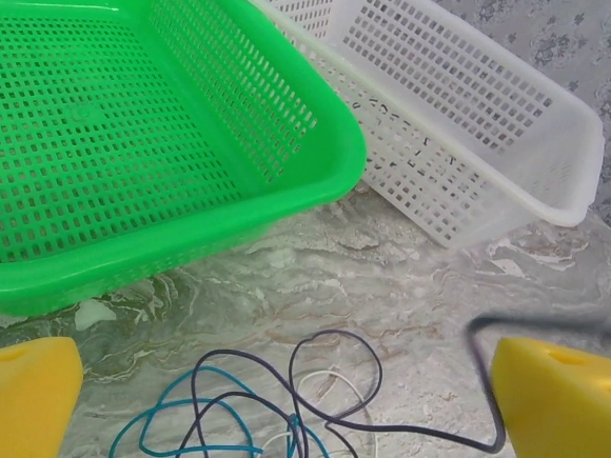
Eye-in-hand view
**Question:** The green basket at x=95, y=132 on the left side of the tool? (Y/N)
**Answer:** Y

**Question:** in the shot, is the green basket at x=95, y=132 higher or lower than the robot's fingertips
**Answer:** higher

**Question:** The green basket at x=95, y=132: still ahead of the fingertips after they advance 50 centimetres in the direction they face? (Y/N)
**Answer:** N

